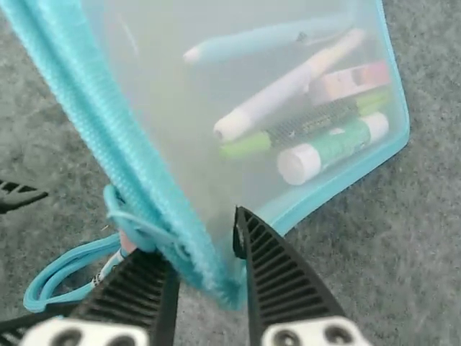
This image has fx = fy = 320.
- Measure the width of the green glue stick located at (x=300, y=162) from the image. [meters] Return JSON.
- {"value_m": 0.019}
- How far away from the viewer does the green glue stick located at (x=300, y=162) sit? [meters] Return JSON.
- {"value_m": 0.194}
